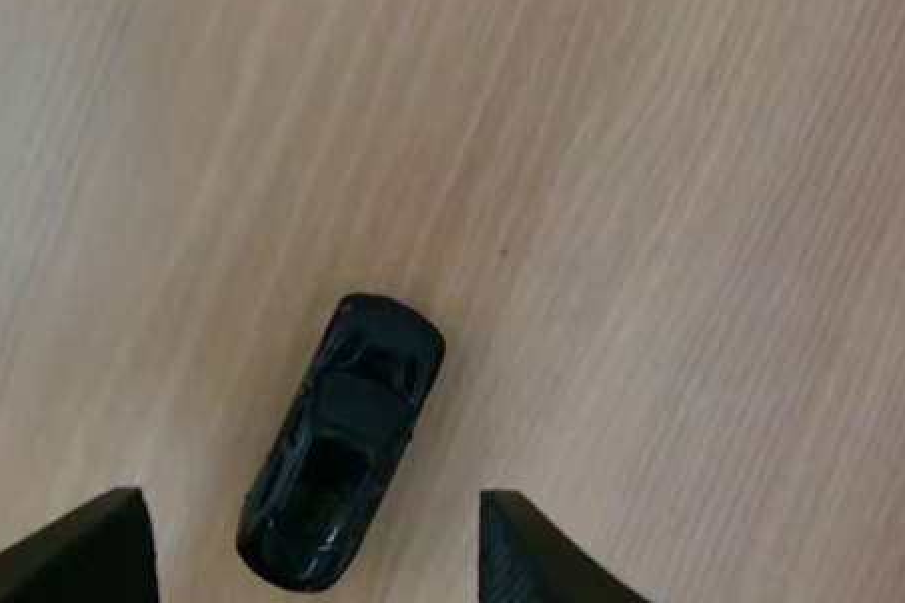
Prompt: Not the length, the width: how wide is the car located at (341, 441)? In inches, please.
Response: 1.2 inches

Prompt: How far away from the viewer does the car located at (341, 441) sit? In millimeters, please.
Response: 183 millimeters

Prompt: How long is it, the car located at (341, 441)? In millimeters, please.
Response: 74 millimeters

